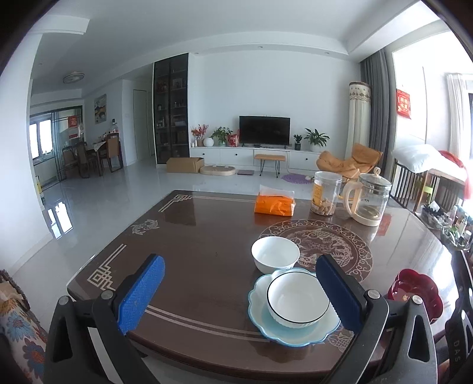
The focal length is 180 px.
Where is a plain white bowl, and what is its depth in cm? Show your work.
Location: (275, 258)
Endpoints: (253, 259), (298, 247)
Span in pixels = √((298 - 253)² + (259 - 247)²) = 47 px
True span ≈ 11.1 cm
Distance = focal length × true span / span in pixels = 180 × 11.1 / 47 = 42.5 cm
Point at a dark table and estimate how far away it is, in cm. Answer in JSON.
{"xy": [192, 245], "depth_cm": 51.3}
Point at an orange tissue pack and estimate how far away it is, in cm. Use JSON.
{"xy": [275, 204], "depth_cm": 66.9}
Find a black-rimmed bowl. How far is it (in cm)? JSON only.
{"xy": [298, 299], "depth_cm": 28.8}
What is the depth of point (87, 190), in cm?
257.9
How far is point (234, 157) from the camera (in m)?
3.045
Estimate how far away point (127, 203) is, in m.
2.121
